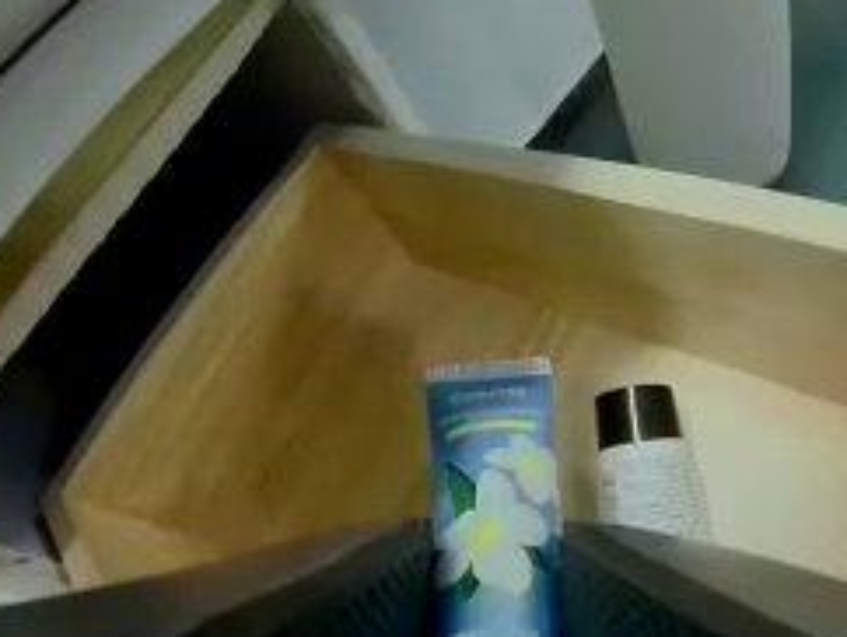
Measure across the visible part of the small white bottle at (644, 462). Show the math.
Actual size ≈ 3.5 cm
Edges: (596, 462), (694, 462)
Size in pixels = 694 - 596 = 98 px
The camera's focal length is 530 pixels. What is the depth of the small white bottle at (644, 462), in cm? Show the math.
Depth = focal length × actual size / size in pixels = 530 × 3.5 / 98 = 18.9 cm
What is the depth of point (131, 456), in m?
0.208
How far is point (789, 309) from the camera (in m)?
0.160
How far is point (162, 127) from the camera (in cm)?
14.8
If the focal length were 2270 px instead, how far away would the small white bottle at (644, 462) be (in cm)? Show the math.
Depth = focal length × actual size / size in pixels = 2270 × 3.5 / 98 = 81.1 cm
